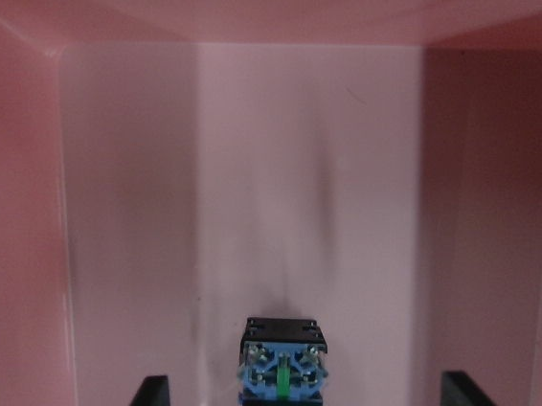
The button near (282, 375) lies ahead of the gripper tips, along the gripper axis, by 0.017 m.
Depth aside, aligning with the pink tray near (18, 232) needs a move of 0.106 m left and 0.054 m up.
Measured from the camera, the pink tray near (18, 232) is 0.166 m away.
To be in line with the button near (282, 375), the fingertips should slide 0.007 m left.
